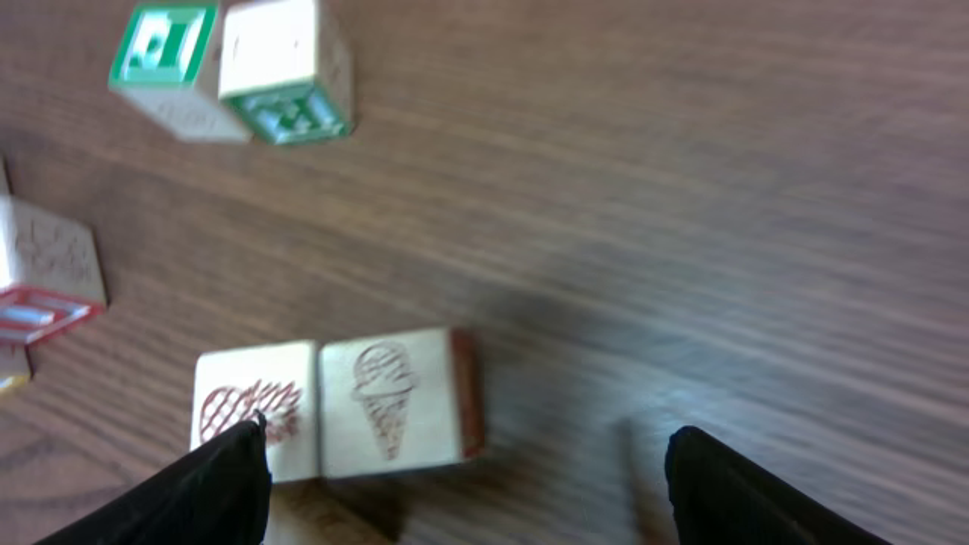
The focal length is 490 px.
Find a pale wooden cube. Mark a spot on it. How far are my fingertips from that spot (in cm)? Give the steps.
Where the fingertips would meet: pixel (478, 450), depth: about 9.5 cm
Pale wooden cube: pixel (401, 411), depth: about 10.7 cm
Ahead = object depth - fingertip depth = 10.7 - 9.5 = 1.2 cm
Right of the fingertips: about -1.7 cm
Down from the fingertips: about -0.4 cm
Straight-line distance = sqrt(ahead^2 + right^2 + down^2) = sqrt(1.2^2 + (-1.7)^2 + (-0.4)^2) = 2.1 cm
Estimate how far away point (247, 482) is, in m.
0.09
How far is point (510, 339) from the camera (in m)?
0.14
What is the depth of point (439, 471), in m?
0.13
